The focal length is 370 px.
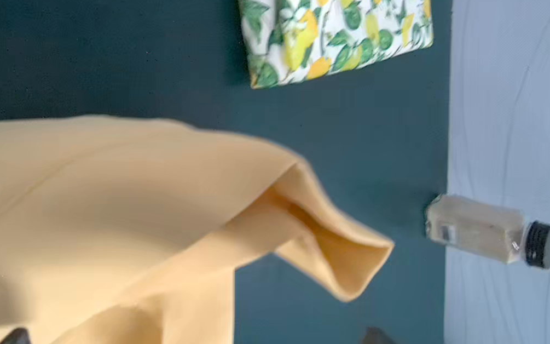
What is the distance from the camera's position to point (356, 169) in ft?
1.228

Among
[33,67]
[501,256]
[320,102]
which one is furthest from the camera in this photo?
[501,256]

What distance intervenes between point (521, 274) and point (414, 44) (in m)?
0.325

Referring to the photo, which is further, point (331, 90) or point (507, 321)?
point (507, 321)

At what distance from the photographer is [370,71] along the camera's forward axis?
0.367 m

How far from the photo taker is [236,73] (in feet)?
0.832

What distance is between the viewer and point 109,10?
0.603 feet

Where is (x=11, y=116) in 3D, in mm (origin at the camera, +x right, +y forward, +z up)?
(-130, 158, 25)

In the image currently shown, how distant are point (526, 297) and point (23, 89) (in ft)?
1.946

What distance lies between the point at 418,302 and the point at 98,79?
463 mm

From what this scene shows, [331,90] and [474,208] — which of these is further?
[474,208]

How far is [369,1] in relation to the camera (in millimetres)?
306

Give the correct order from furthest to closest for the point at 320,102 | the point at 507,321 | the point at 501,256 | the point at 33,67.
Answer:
1. the point at 507,321
2. the point at 501,256
3. the point at 320,102
4. the point at 33,67

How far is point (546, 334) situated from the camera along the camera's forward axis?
53.8 centimetres

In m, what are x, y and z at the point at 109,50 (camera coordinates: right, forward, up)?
(-0.093, 0.187, 0.064)

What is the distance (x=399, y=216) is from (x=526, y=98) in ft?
0.609

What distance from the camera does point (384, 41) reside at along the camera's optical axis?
13.00 inches

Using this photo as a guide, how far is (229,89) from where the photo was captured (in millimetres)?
252

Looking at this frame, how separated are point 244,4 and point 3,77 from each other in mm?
151

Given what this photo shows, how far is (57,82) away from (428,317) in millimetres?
520

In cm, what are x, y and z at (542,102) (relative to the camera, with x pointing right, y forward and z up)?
(27.7, 46.5, 7.3)

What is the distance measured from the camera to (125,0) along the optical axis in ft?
0.622
